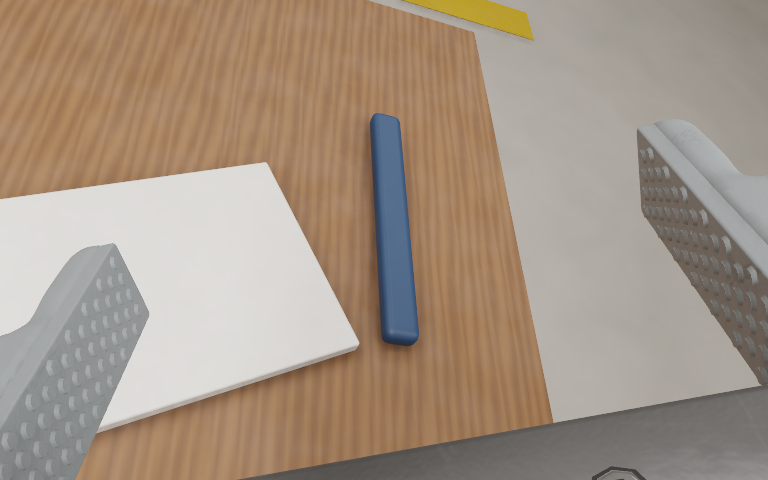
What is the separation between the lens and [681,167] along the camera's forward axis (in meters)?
0.124

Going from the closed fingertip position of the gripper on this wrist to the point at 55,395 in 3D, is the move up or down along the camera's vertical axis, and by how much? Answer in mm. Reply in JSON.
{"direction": "down", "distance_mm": 29}

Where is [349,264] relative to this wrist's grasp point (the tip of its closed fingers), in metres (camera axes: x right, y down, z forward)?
(-0.033, 0.027, 0.556)

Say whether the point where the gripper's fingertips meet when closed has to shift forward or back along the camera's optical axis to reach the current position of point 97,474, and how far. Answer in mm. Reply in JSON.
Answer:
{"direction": "forward", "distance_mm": 359}

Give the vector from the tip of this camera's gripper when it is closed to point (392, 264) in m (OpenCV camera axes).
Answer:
(0.010, 0.027, 0.547)

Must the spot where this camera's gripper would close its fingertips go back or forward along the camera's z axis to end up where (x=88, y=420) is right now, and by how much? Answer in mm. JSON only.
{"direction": "back", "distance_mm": 25}

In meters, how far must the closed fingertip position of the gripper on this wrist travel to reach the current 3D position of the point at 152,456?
0.448

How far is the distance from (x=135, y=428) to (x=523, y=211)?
1657mm

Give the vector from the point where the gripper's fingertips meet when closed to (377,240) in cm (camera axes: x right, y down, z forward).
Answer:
(-0.5, 0.3, 57.4)

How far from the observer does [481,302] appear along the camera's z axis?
74.2cm

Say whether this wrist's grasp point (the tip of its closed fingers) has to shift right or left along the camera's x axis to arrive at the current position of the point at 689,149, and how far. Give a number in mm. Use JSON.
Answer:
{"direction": "right", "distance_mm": 56}

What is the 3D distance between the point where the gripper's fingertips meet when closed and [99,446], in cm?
45.2

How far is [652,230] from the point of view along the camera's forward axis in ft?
7.354

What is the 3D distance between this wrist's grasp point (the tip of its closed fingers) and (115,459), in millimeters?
449

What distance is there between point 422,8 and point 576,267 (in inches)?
43.66

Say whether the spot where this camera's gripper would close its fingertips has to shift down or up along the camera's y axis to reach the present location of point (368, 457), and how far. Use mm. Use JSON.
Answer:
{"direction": "down", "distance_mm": 23}

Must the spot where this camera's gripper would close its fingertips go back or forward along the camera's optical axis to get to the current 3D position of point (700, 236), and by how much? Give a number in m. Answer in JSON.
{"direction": "back", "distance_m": 0.037}

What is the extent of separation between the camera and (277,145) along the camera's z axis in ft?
2.525

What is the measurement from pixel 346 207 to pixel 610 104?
2.091 metres

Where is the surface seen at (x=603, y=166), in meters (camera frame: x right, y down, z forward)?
(0.723, -0.242, 2.351)
